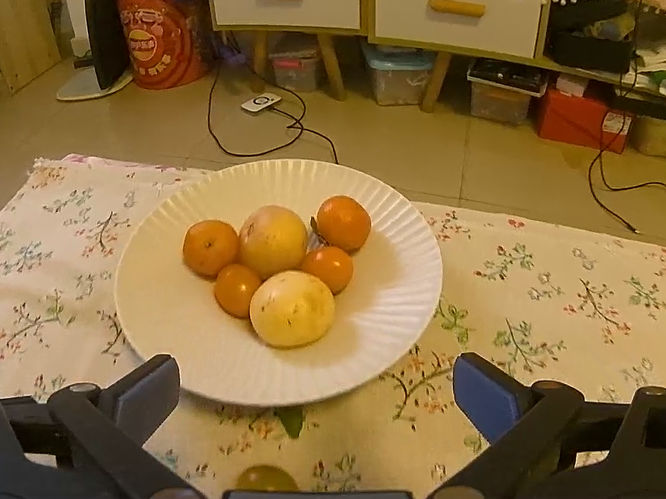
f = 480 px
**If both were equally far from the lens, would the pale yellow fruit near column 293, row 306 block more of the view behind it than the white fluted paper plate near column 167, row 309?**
no

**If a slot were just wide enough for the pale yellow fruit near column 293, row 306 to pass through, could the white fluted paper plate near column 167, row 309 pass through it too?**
no

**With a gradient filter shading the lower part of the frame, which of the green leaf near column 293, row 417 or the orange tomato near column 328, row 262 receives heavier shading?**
the green leaf

